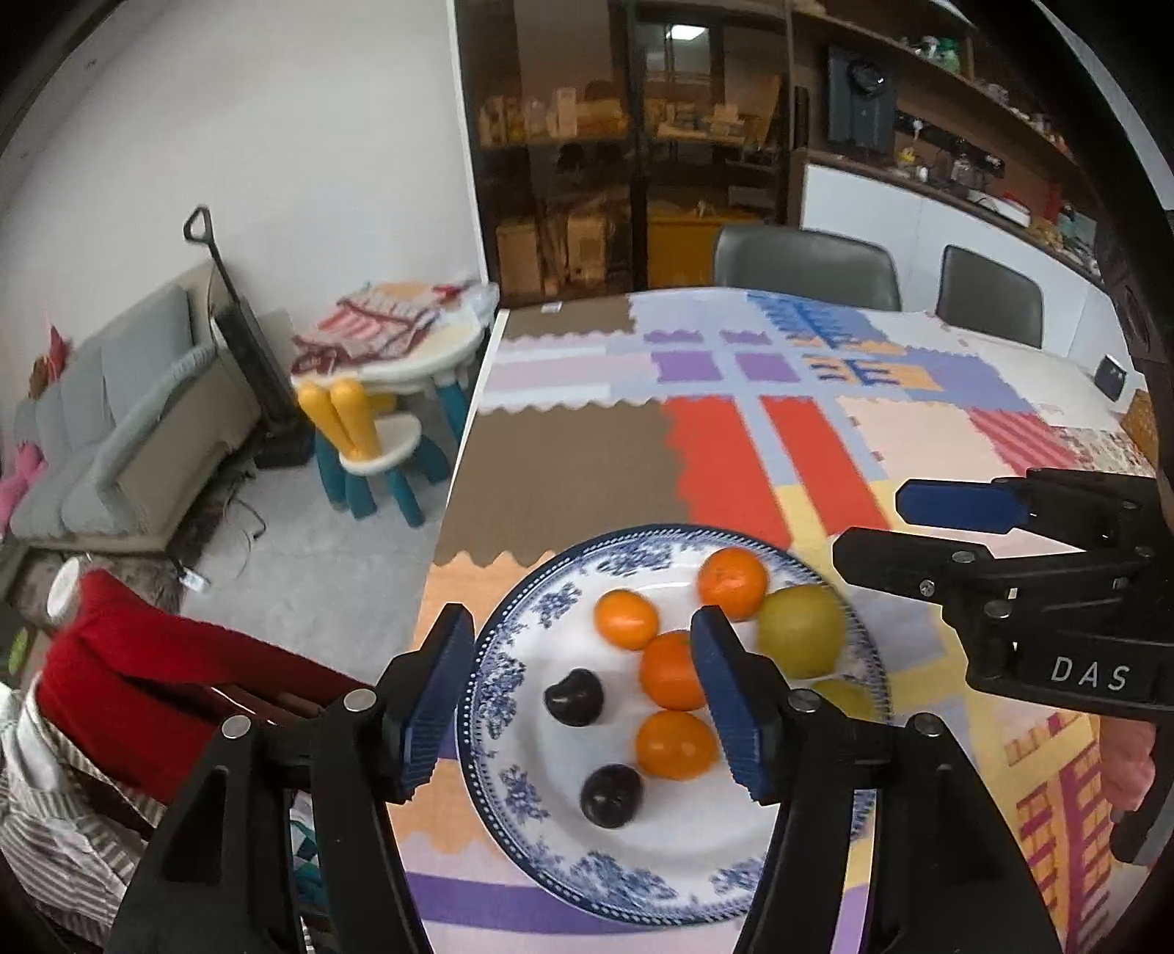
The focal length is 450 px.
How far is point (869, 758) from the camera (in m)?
0.060
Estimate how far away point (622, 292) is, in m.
1.250
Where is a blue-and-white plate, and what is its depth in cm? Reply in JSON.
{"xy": [687, 862], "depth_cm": 14.3}
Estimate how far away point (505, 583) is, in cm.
26.4
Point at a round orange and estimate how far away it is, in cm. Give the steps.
Location: (625, 617)
Edge pixels: (609, 641), (642, 595)
Size in pixels = √((642 − 609)² + (641 − 595)²) = 57 px
True size ≈ 2.8 cm
Distance = focal length × true size / size in pixels = 450 × 2.8 / 57 = 22.1 cm
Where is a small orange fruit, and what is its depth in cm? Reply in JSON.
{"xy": [674, 743], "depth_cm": 16.4}
